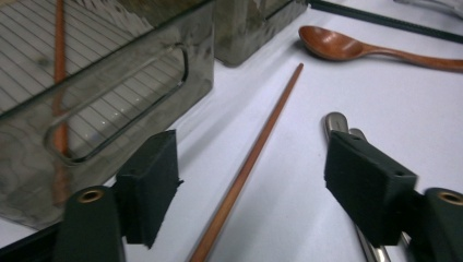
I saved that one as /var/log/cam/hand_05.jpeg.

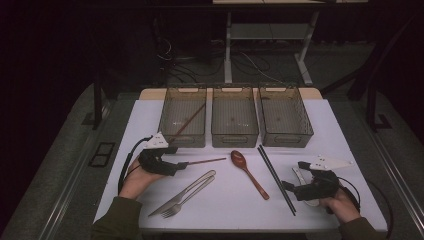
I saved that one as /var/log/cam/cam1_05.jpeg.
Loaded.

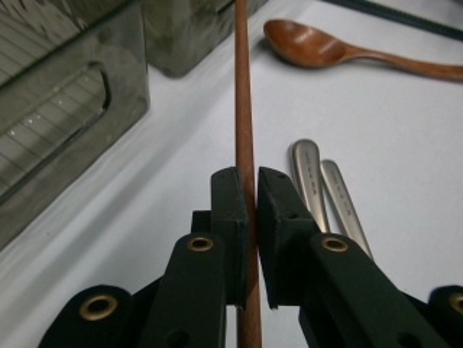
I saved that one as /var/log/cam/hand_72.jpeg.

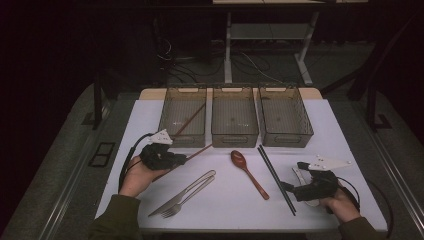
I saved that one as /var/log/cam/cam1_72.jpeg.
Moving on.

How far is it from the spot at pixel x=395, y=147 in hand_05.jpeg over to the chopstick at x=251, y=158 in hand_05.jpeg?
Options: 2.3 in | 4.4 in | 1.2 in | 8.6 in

4.4 in

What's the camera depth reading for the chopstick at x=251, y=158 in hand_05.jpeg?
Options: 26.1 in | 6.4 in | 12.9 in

6.4 in

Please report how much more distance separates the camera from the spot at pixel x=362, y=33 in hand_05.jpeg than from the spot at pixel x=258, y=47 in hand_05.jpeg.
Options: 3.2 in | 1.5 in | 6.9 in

1.5 in

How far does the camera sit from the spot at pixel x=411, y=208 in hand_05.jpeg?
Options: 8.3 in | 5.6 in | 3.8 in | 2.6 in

2.6 in

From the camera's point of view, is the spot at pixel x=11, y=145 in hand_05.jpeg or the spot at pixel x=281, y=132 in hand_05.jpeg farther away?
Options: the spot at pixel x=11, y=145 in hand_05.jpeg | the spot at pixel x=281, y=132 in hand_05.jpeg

the spot at pixel x=281, y=132 in hand_05.jpeg

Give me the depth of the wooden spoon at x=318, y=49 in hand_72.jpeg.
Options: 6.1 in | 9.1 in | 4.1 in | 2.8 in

9.1 in

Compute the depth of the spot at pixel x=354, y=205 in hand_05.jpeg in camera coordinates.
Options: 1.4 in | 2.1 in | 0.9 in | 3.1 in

3.1 in

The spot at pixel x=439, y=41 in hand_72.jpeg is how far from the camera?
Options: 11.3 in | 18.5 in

11.3 in

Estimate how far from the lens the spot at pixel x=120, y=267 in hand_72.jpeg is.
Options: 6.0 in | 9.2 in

6.0 in

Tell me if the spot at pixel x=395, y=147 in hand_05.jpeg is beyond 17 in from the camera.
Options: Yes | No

No

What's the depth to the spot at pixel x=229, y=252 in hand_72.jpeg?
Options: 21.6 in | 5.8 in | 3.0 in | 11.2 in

3.0 in

